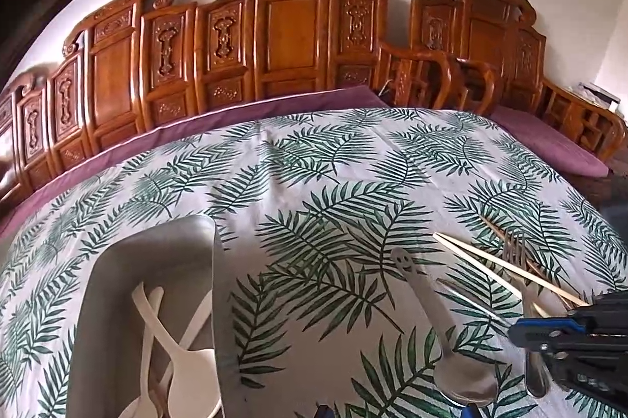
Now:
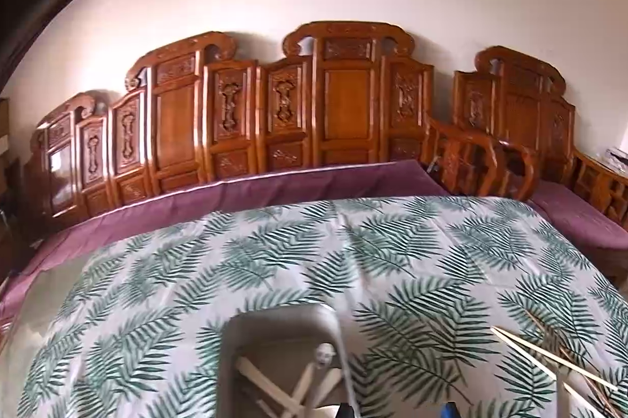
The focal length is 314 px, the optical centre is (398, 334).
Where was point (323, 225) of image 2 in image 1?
[242, 143]
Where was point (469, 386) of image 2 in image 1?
[398, 307]
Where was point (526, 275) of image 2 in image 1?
[482, 181]
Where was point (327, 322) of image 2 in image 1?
[208, 236]
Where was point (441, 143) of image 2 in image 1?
[393, 66]
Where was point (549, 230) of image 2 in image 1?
[512, 143]
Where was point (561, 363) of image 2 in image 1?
[529, 279]
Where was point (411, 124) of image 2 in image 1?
[361, 50]
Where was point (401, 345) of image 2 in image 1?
[310, 259]
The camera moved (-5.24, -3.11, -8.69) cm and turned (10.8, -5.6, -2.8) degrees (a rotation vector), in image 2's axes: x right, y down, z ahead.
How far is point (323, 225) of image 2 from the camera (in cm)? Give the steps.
Match in image 1: (242, 143)
Lens distortion: too large to triangulate
Depth ≈ 53.5 cm
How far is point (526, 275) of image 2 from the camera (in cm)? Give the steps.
Match in image 1: (482, 181)
Lens distortion: too large to triangulate
Depth ≈ 49.5 cm
